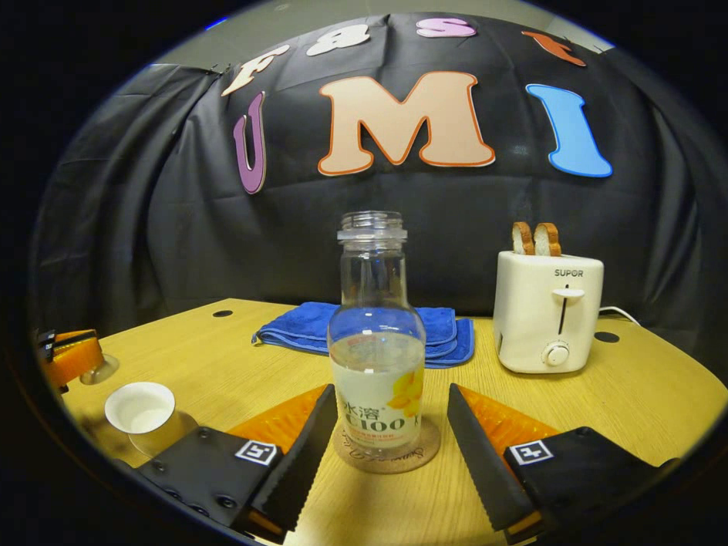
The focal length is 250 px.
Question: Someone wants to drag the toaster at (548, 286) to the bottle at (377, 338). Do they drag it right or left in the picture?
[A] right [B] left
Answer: B

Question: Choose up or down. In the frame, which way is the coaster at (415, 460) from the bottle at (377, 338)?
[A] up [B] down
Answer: B

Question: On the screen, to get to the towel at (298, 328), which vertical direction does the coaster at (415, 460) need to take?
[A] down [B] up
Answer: B

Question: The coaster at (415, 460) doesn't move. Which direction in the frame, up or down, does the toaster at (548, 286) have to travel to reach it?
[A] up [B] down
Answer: B

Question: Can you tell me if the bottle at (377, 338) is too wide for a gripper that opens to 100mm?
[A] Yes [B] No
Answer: B

